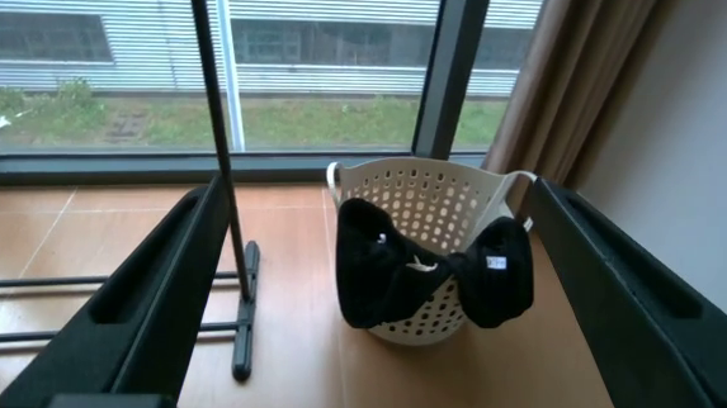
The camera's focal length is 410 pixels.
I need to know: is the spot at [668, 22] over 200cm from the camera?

no

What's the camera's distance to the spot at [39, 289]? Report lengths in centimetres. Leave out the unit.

98.6

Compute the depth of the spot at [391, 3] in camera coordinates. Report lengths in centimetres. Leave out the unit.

127.3

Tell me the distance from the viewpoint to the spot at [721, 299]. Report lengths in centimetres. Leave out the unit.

94.3

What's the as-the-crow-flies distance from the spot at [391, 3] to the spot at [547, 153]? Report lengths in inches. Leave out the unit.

26.1

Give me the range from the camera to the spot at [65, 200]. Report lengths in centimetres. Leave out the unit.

126.3

